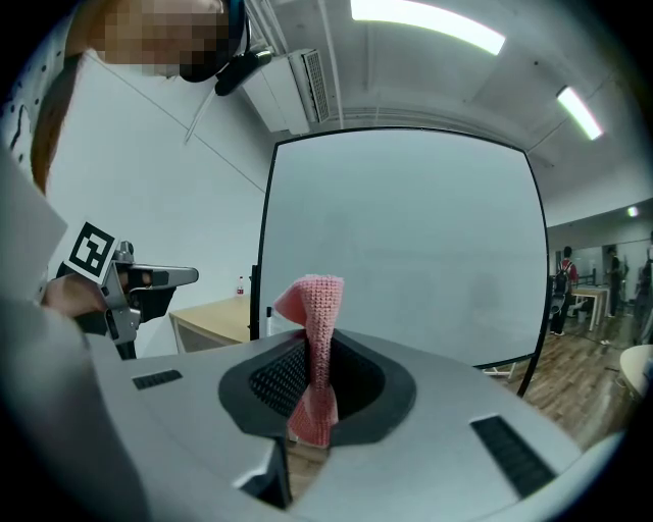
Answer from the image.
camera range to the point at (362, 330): 461 mm
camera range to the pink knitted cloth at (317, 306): 93 mm
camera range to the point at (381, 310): 455 mm
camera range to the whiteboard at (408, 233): 449 mm
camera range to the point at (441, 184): 422 mm
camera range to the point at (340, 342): 85 mm
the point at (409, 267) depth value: 443 mm
